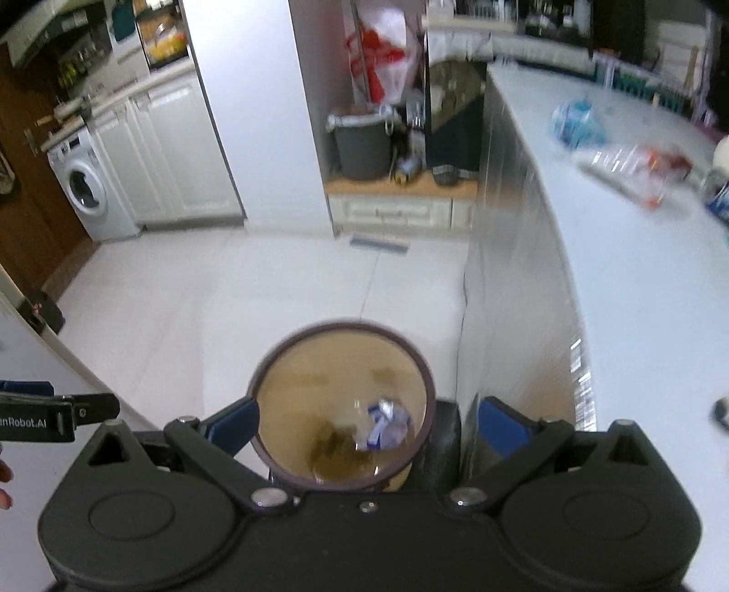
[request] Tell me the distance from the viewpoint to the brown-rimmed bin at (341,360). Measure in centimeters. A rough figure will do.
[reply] 54 centimetres.
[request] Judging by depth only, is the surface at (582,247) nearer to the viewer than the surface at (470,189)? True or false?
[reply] True.
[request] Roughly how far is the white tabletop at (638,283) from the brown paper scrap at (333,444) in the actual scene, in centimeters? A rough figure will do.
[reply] 57 centimetres.
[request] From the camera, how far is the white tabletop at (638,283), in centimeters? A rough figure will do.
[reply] 19 centimetres.
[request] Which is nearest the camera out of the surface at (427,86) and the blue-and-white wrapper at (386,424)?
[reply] The blue-and-white wrapper at (386,424).
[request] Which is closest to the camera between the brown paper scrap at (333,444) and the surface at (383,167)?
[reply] The brown paper scrap at (333,444).
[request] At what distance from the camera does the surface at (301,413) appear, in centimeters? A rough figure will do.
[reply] 55 centimetres.
